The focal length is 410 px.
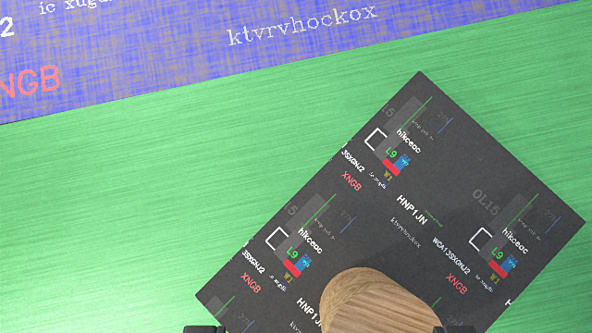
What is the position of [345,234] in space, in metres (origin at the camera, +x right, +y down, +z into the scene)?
(0.027, 0.036, 0.220)

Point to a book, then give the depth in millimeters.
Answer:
[400,224], 220 millimeters

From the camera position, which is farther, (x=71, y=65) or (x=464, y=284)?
(x=71, y=65)

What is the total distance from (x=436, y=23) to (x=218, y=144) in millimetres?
148

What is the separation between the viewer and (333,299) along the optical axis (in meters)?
0.174

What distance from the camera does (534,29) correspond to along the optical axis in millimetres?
242

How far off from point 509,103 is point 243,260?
6.88 inches

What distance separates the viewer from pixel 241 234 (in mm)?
231

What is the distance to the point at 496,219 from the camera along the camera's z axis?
0.718 feet

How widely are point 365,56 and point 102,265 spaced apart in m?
0.193

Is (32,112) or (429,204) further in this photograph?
(32,112)

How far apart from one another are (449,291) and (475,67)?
0.422 feet

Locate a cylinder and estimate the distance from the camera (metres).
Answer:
(372, 305), 0.150 metres

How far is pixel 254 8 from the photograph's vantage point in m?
0.250

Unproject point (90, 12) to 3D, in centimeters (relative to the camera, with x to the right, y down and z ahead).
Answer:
(-12.6, -9.5, 25.2)

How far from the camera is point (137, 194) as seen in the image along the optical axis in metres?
0.235

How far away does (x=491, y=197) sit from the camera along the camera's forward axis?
220 mm

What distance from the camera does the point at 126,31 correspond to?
0.250 meters
